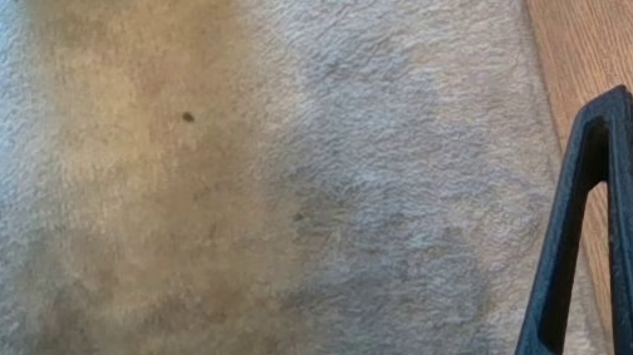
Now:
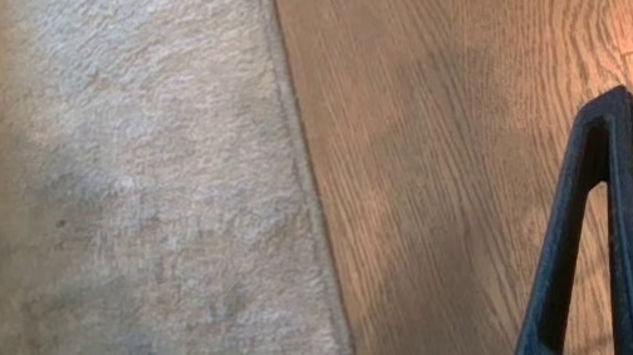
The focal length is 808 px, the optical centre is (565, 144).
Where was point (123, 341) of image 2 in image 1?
[365, 341]
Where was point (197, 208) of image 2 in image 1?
[444, 205]
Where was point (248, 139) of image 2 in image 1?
[498, 135]
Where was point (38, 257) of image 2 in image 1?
[274, 252]
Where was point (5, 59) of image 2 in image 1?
[239, 47]
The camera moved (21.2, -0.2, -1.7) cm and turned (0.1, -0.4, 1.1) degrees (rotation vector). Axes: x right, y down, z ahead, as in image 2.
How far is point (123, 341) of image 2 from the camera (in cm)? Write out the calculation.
In image 1: (365, 341)
Lens distortion: small
Corrected for the turn = (365, 341) rotated by (-0.1, 0.4, -1.1) degrees = (375, 346)
Shift in x = 375 − 123 = 252 px
Pixels from centre = 375 − 565 = -190 px
Depth = (focal length × move right − pixels from centre × move ahead) ÷ shift = (808 × 21.2 − (-190) × (-1.7)) ÷ 252 = (17129.6 − 323) ÷ 252 = 16806.6 ÷ 252 = 66.7 cm
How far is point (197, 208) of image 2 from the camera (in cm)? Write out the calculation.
In image 1: (444, 205)
Lens distortion: small
Corrected for the turn = (444, 205) rotated by (-0.1, 0.4, -1.1) degrees = (451, 209)
Shift in x = 451 − 197 = 254 px
Pixels from centre = 451 − 565 = -114 px
Depth = (focal length × move right − pixels from centre × move ahead) ÷ shift = (808 × 21.2 − (-114) × (-1.7)) ÷ 254 = (17129.6 − 193.8) ÷ 254 = 16935.8 ÷ 254 = 66.7 cm
